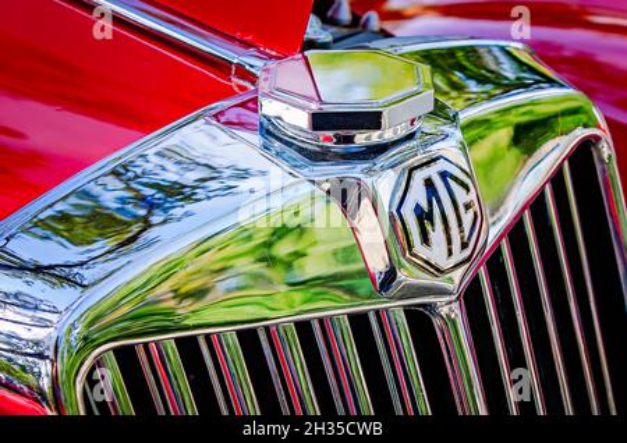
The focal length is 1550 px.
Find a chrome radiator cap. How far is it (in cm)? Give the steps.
Pixel: (346, 96)
Opposite edges: (259, 95), (432, 96)
Span in the image = sqrt((432 - 259)**2 + (96 - 95)**2) = 173 px
Physical span ~ 8.3 cm
Distance = focal length * physical span / span in the image = 1550 * 8.3 / 173 = 74.4 cm
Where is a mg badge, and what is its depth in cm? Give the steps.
Pixel: (439, 215)
Opposite edges: (438, 156), (440, 273)
Span in the image = sqrt((440 - 438)**2 + (273 - 156)**2) = 117 px
Physical span ~ 5.6 cm
Distance = focal length * physical span / span in the image = 1550 * 5.6 / 117 = 74.2 cm
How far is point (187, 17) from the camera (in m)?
0.863
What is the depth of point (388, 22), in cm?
100.1
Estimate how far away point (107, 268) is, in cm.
70.7
